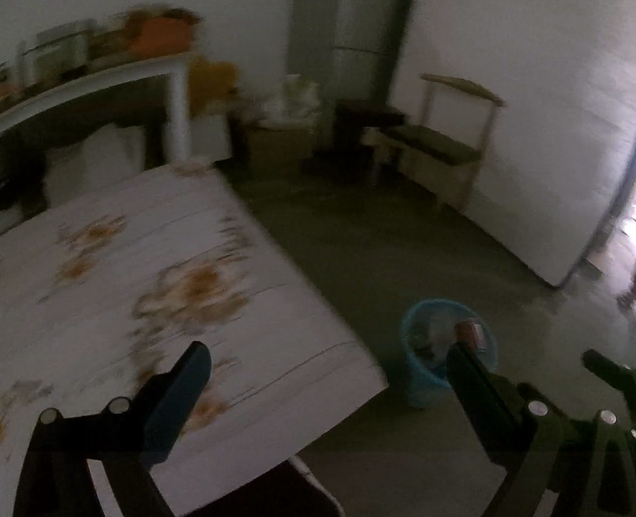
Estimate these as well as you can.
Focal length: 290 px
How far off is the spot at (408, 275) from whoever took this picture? roughly 100.1 cm
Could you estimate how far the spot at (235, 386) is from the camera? roughly 21.8 cm
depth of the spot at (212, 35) roughly 139.3 cm
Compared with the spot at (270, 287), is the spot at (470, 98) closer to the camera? no
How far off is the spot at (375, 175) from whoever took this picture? roughly 125.5 cm
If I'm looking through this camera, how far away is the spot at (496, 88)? roughly 98.7 cm
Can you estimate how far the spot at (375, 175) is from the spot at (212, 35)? roughly 144.9 cm
